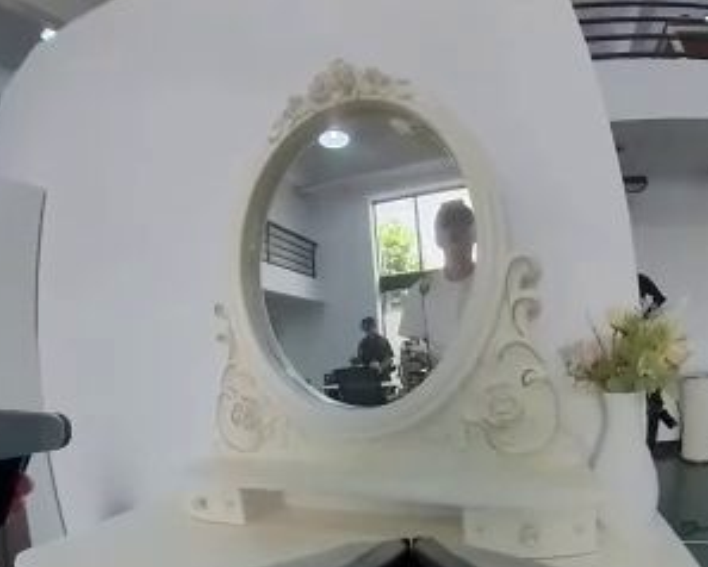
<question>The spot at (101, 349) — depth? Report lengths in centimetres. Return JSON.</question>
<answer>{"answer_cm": 90.9}</answer>
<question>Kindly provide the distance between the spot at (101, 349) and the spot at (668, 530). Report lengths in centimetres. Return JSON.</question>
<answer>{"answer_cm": 129.4}</answer>
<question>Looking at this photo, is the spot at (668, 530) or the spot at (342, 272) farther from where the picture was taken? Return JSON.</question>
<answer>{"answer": "spot at (342, 272)"}</answer>
